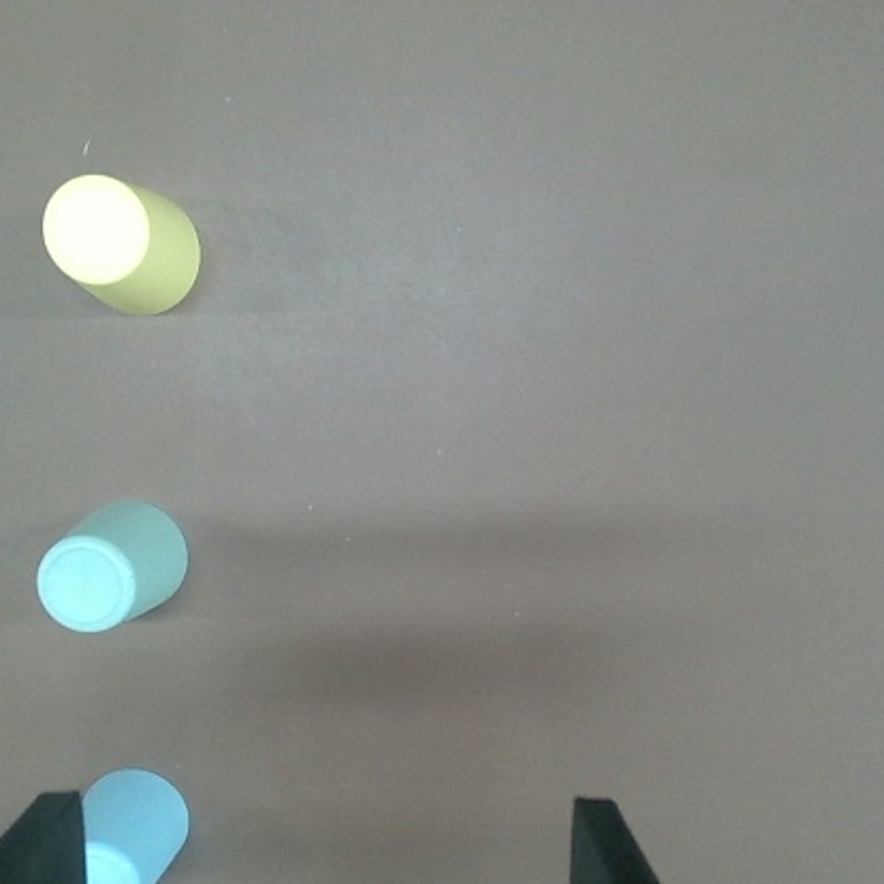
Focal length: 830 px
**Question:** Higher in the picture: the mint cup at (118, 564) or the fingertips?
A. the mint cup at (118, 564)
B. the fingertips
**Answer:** A

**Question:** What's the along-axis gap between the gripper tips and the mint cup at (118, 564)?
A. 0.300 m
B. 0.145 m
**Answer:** A

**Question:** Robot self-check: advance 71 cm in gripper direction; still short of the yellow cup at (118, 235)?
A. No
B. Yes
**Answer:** A

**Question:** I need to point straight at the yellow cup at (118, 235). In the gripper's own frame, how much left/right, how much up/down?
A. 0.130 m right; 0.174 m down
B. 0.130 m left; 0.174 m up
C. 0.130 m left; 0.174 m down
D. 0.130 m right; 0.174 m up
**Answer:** B

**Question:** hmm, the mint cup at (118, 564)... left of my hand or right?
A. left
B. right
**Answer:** A

